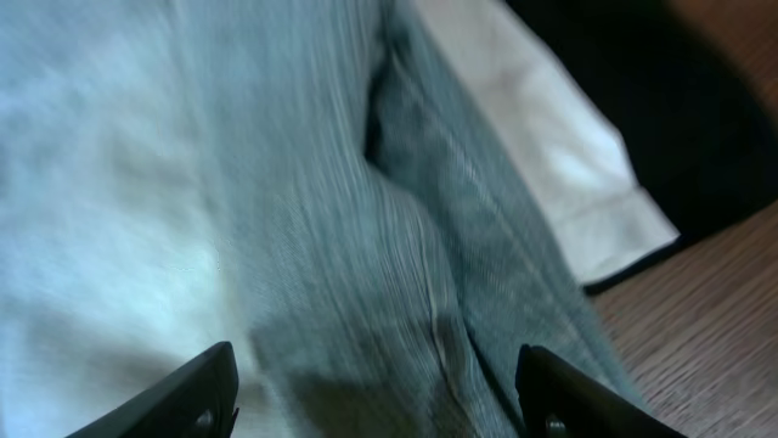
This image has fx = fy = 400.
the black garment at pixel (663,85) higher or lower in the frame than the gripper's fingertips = Higher.
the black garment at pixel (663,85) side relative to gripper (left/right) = Right.
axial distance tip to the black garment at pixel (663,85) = 0.09 m.
